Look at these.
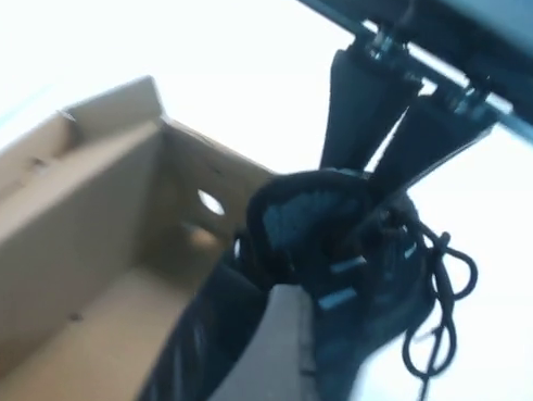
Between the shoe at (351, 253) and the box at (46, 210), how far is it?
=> Somewhere around 35.9cm.
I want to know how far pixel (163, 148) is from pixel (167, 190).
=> Around 4.8cm, point to point.
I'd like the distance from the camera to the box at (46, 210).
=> 54.0cm, roughly.
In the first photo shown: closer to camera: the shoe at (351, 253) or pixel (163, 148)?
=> The shoe at (351, 253) is closer to the camera.
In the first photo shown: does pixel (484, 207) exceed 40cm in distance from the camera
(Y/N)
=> Y.
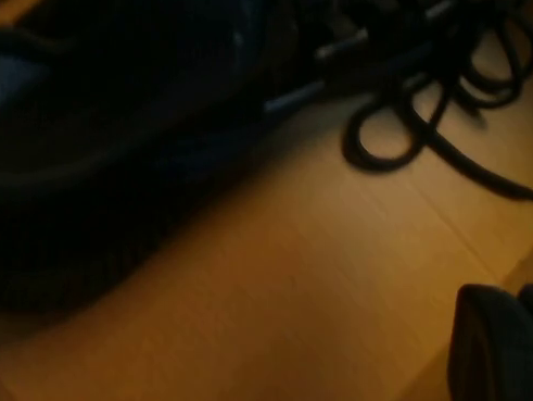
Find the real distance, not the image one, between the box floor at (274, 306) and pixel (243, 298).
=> They're about 1.2cm apart.
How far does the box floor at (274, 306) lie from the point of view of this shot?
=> The box floor at (274, 306) sits about 23.5cm away.
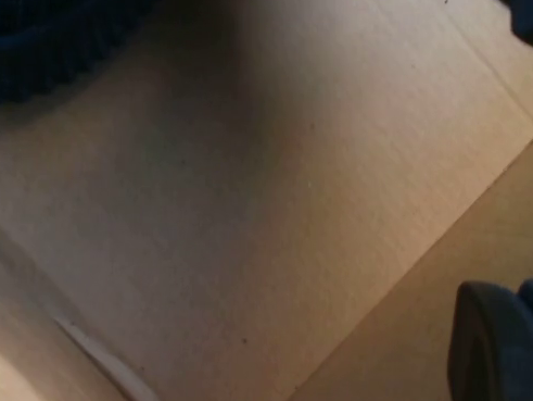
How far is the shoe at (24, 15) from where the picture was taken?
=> Maybe 19.5cm.
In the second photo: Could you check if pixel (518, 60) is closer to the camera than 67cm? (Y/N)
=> Y.
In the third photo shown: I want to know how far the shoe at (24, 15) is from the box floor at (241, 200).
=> Around 8.6cm, point to point.
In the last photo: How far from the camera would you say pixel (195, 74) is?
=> Estimated at 21.5cm.
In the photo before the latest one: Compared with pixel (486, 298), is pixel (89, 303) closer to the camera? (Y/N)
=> N.
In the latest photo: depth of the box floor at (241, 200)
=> 21.5cm from the camera.
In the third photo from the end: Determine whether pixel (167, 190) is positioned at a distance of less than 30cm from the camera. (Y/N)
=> N.
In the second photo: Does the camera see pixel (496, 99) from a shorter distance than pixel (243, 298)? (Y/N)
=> N.
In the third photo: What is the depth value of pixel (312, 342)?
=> Approximately 21.7cm.
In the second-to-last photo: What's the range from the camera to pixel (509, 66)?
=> Its depth is about 28.7cm.
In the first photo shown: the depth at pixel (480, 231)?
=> 64.8cm from the camera.
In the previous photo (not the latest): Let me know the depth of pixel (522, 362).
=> Roughly 8.4cm.
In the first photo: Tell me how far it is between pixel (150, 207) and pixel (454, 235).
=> roughly 29.8cm
